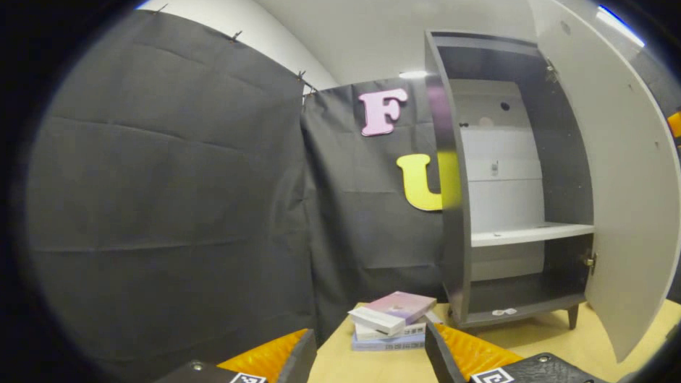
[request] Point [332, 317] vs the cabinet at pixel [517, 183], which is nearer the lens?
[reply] the cabinet at pixel [517, 183]
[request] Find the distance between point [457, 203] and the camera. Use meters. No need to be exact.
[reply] approximately 0.44 m
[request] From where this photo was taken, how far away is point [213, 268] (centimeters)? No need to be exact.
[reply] approximately 64 cm
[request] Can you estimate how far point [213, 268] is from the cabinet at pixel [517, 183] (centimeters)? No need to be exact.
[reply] approximately 104 cm
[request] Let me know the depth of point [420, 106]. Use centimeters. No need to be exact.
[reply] approximately 113 cm
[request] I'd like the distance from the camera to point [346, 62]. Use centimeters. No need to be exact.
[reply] approximately 258 cm
